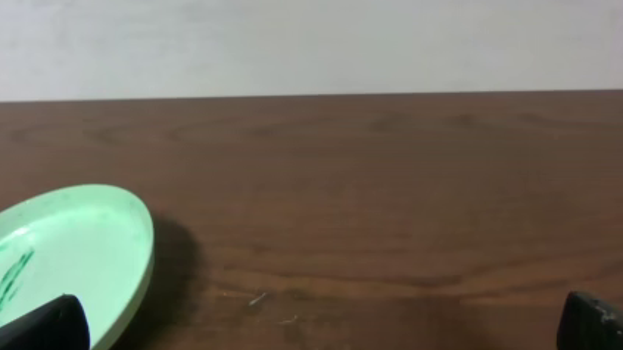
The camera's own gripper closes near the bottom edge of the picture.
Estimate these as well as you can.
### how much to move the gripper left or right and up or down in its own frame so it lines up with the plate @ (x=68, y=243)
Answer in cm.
left by 18.2 centimeters; down by 12.9 centimeters

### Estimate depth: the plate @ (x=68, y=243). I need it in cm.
about 35.1 centimeters

